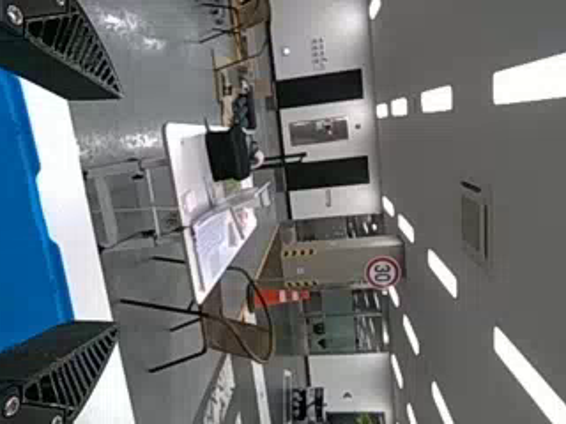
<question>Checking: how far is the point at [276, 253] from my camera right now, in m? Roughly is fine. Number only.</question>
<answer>8.5</answer>
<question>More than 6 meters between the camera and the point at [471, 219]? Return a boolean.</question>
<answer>False</answer>
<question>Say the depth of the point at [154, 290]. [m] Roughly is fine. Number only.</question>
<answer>2.5</answer>
